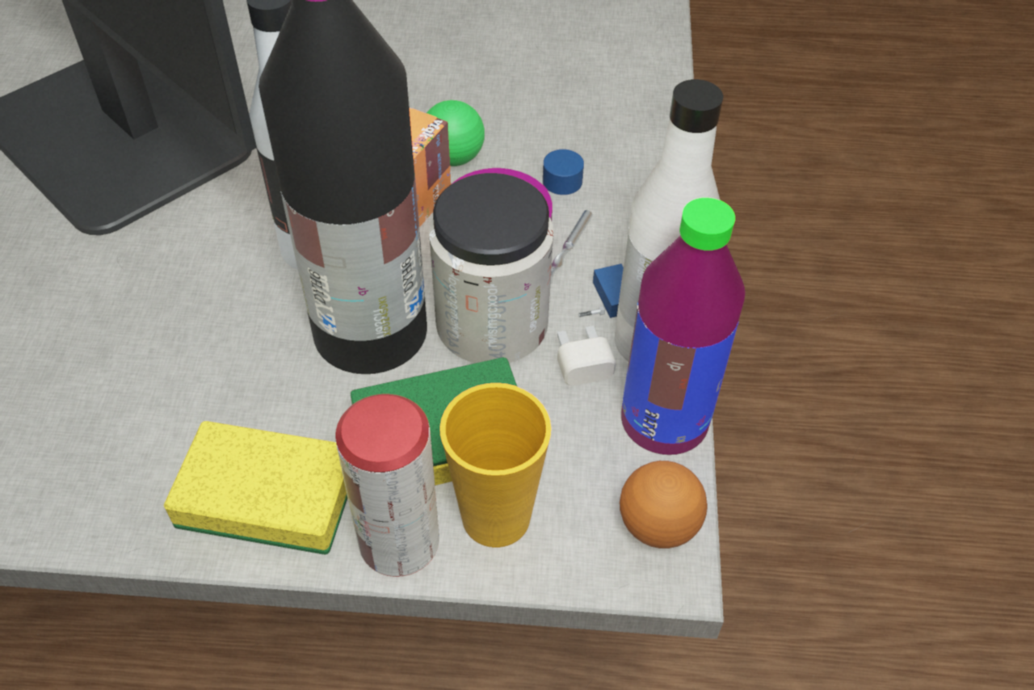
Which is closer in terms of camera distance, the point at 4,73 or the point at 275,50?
the point at 275,50

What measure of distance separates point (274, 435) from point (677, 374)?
0.897ft

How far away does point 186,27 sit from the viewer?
0.667 m

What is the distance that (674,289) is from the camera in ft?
2.038

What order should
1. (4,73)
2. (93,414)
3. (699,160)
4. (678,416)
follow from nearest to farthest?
(699,160) < (678,416) < (93,414) < (4,73)

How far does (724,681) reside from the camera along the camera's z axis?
4.205ft

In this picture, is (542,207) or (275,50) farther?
(542,207)

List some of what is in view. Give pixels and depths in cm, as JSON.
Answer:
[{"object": "charger", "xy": [585, 359], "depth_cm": 75.7}, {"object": "ball", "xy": [460, 129], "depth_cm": 88.1}]

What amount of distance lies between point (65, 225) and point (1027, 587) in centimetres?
122.9

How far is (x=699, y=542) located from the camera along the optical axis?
0.693 meters

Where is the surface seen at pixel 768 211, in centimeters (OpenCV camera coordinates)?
(43.6, -23.1, 180.7)

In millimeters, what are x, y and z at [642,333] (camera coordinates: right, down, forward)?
(79, -7, 660)

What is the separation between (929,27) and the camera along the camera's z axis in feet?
7.077

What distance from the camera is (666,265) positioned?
2.048 feet

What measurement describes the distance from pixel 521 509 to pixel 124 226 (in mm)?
443

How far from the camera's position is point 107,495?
709 millimetres

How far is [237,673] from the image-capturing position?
128.0 centimetres

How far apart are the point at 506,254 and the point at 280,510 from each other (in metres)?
0.222
